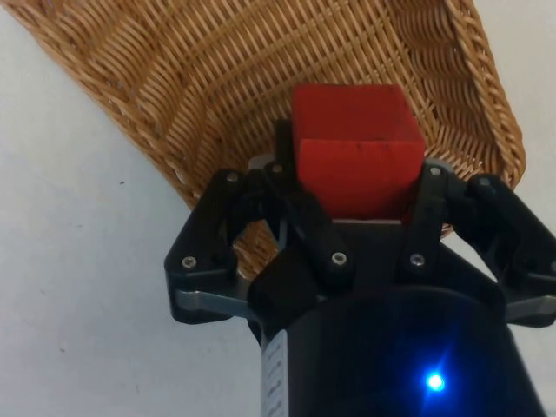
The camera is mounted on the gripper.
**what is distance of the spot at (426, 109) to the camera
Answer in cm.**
The camera is separated from the spot at (426, 109) by 36.2 cm.

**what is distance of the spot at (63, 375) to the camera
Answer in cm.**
The camera is separated from the spot at (63, 375) by 47.7 cm.

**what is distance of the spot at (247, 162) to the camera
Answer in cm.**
The camera is separated from the spot at (247, 162) by 35.8 cm.

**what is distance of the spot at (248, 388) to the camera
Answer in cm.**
The camera is separated from the spot at (248, 388) by 52.8 cm.

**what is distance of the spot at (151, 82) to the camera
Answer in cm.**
The camera is separated from the spot at (151, 82) by 29.8 cm.

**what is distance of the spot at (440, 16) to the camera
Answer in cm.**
The camera is separated from the spot at (440, 16) by 28.5 cm.

